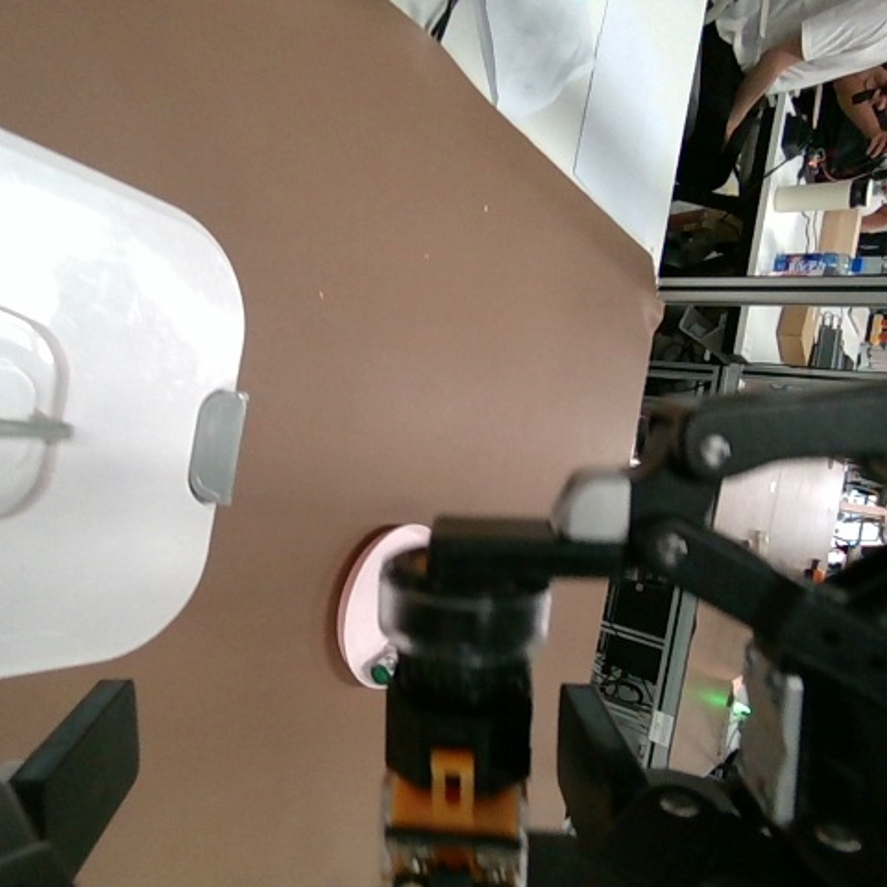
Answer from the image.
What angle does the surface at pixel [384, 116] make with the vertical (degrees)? 90°
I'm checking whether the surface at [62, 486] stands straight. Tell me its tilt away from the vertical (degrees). 89°
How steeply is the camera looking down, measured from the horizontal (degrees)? 34°
